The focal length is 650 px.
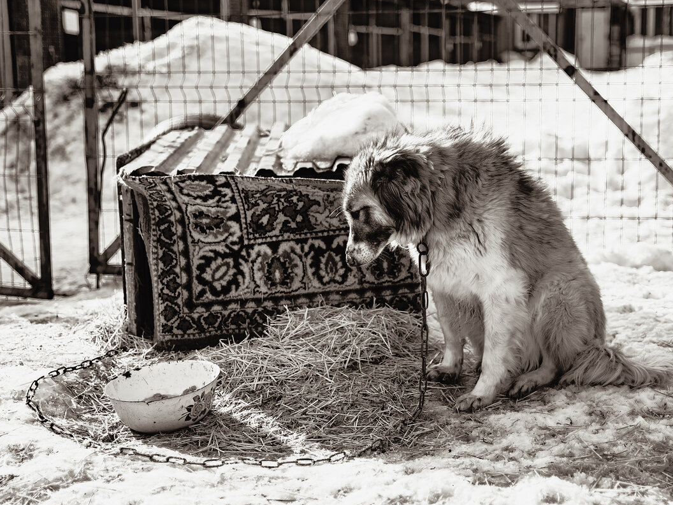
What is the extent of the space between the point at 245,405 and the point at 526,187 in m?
1.91

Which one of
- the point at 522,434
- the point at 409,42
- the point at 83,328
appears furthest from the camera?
the point at 409,42

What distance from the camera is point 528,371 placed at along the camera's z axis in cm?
362

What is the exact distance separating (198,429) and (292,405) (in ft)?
1.67

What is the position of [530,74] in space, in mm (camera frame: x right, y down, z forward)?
(4941, -4519, 16405)

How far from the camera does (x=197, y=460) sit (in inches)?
110

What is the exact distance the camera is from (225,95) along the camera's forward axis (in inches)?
428

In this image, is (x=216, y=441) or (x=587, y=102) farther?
(x=587, y=102)

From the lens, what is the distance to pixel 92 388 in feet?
12.2

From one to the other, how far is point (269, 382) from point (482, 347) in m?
1.24

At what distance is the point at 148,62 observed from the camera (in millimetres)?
10833

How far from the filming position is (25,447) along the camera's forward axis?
285cm

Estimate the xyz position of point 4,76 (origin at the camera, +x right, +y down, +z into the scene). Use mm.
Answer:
(-5298, -2800, 10447)

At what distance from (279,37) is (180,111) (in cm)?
237

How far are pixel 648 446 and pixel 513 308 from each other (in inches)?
34.9

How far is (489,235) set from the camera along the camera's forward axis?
130 inches

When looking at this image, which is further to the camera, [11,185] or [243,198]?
[11,185]

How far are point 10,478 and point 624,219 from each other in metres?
6.29

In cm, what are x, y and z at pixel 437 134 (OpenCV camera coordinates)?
(54, -64, 348)

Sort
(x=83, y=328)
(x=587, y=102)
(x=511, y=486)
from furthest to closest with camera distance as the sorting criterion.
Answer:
1. (x=587, y=102)
2. (x=83, y=328)
3. (x=511, y=486)

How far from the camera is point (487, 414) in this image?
3.28 m

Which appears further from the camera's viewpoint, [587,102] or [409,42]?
[409,42]

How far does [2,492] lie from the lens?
250 cm
